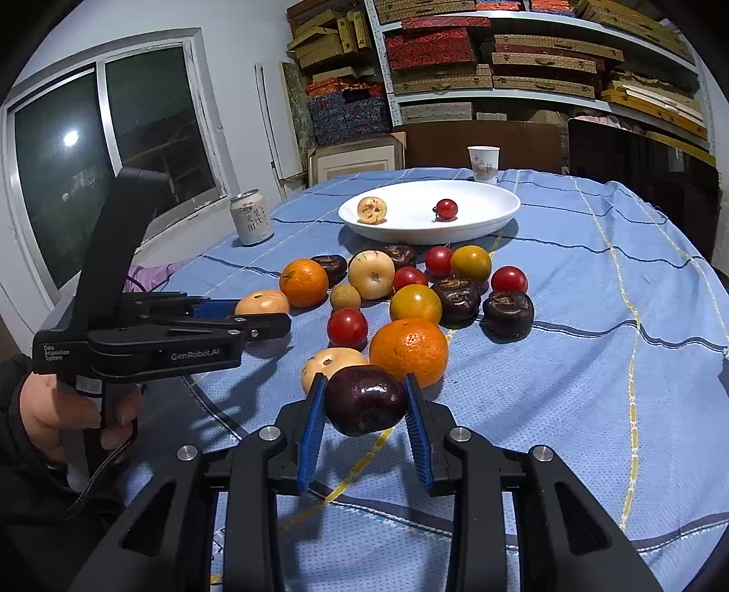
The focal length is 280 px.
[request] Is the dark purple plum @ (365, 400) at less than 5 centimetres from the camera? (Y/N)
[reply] N.
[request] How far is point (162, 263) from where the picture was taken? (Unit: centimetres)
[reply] It's about 108.1 centimetres away.
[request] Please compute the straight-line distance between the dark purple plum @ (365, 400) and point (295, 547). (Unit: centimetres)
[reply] They're about 8.0 centimetres apart.
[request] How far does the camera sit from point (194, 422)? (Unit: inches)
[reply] 6.5 inches or so.
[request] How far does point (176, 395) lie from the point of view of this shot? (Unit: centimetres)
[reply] Depth: 18.9 centimetres.
